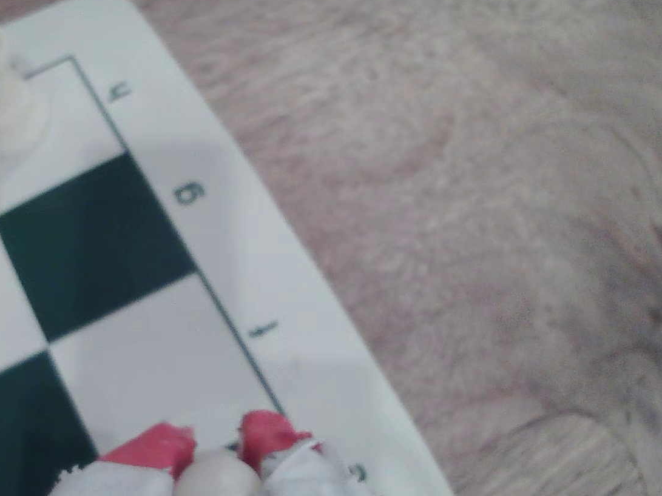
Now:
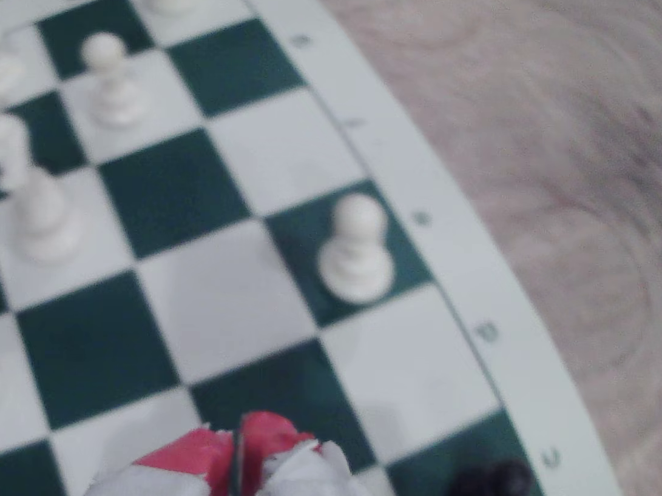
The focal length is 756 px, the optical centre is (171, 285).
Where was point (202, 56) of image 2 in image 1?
[52, 228]
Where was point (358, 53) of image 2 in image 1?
[273, 201]
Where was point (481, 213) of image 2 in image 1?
[446, 451]
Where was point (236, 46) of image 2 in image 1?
[98, 207]
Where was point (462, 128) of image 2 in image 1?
[423, 316]
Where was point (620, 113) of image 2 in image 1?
[633, 245]
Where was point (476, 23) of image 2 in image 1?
[439, 125]
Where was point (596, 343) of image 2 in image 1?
out of view
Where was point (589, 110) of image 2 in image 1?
[594, 250]
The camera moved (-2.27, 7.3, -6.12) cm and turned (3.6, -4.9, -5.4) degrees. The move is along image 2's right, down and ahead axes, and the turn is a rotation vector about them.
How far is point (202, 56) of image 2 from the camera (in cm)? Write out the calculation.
Same point in image 1: (52, 228)
Lens distortion: too large to triangulate
Depth by eye ≈ 24.2 cm
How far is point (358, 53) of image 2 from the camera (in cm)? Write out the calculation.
Same point in image 1: (273, 201)
Lens distortion: too large to triangulate
Depth by eye ≈ 23.6 cm
